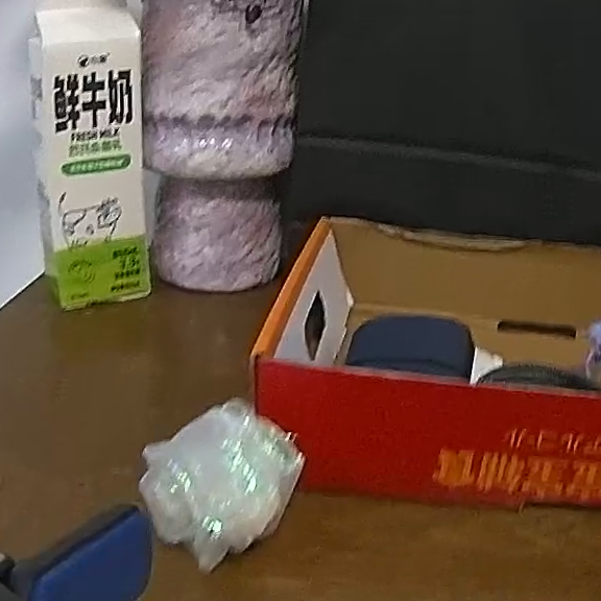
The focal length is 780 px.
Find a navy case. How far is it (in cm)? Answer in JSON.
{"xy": [411, 343], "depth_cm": 44.4}
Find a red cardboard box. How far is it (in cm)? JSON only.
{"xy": [562, 449], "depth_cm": 35.2}
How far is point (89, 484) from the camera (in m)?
0.359
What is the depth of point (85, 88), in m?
0.487
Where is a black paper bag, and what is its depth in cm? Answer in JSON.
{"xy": [479, 62], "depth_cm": 51.6}
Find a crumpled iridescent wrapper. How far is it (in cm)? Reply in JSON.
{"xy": [218, 480], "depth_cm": 30.0}
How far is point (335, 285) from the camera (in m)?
0.536
